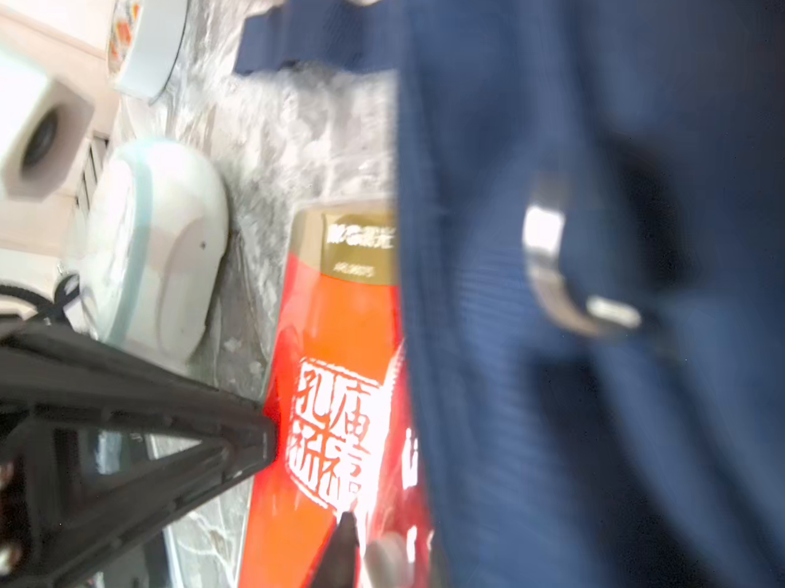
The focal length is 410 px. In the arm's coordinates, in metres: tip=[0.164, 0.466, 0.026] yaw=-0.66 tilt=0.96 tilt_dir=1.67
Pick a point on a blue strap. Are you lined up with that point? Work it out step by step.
Blue strap: pixel (336, 32)
Spot straight below the gripper: (398, 525)
Gap right in the image ≈ -0.024 m
Gap up in the image ≈ 0.136 m
Image right, in the arm's axes = (cos(yaw), sin(yaw)) = (cos(-0.66), sin(-0.66)) = (0.790, -0.613)
Image up, in the arm's axes = (-sin(yaw), cos(yaw)) = (0.613, 0.790)
Move = gap right × image right + gap up × image up = -0.024 × (0.790, -0.613) + 0.136 × (0.613, 0.790) = (0.064, 0.122) m
Goal = tip + move = (0.164, 0.466) + (0.064, 0.122) = (0.228, 0.588) m
Length of the move = √(0.064² + 0.122²) = 0.138 m
Lined up (within 0.02 m)? 0.138 ≥ 0.02, so no
